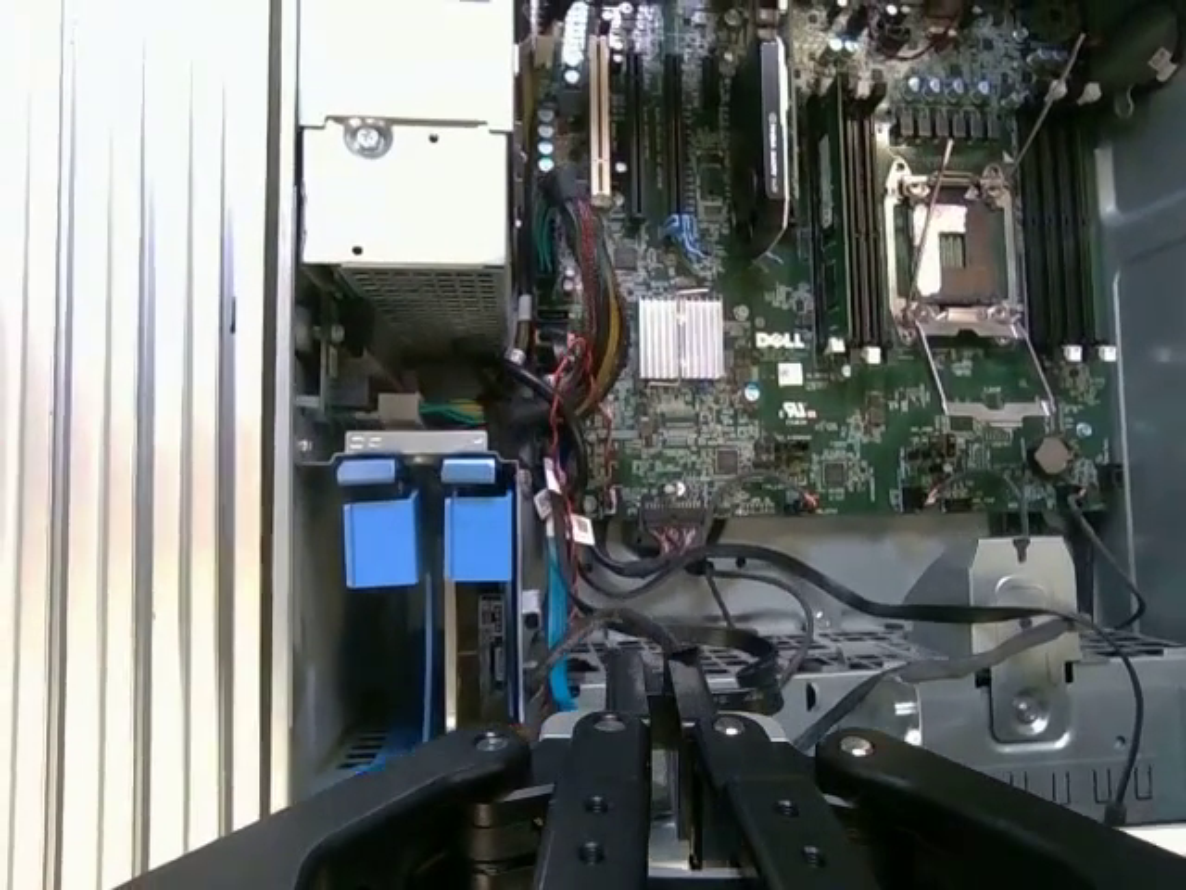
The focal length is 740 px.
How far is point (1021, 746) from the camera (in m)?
0.305
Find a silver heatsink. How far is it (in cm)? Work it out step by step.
Location: (681, 329)
Edges: (681, 292), (681, 379)
Size in pixels = 379 - 292 = 87 px
Physical size ≈ 4.6 cm
Distance = focal length · physical size / size in pixels = 740 · 4.6 / 87 = 39.1 cm
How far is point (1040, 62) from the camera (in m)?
0.406
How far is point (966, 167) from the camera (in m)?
0.403
